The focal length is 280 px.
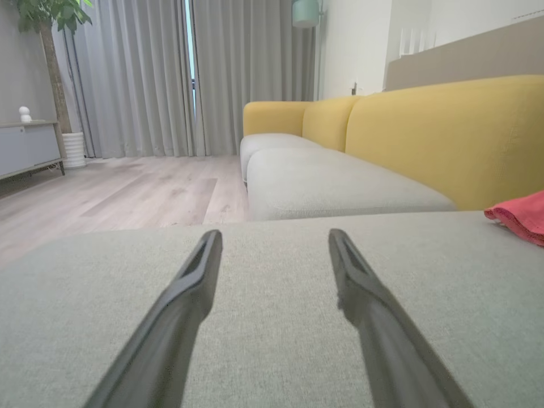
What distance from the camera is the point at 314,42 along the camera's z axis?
3390 mm

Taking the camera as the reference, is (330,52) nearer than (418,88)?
No

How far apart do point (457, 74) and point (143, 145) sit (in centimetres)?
338.0

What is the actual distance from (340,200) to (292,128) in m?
2.191

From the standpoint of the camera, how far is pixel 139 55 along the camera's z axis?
3238mm

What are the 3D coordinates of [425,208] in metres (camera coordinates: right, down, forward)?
(0.407, 0.011, 0.727)

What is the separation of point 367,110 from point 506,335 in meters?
1.377

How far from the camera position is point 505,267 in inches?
13.08

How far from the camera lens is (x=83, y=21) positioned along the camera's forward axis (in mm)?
2520

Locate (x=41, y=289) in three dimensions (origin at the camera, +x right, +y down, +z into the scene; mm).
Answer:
(-270, 100, 311)

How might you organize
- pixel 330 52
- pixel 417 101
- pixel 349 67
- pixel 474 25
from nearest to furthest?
pixel 417 101 → pixel 474 25 → pixel 349 67 → pixel 330 52

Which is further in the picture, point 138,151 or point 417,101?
point 138,151

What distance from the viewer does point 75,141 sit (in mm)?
2747

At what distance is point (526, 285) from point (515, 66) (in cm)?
102.3

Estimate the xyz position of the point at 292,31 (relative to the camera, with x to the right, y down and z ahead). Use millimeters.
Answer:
(246, -2048, 3330)

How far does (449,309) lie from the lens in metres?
0.264

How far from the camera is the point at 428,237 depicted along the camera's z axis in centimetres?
41.3

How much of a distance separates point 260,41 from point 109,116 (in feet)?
6.682

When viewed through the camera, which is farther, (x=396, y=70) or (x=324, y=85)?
(x=324, y=85)

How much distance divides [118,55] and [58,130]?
1315mm

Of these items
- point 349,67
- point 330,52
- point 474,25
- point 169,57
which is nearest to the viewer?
point 474,25

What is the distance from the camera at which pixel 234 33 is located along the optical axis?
10.745 feet

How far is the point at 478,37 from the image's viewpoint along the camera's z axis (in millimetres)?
1085
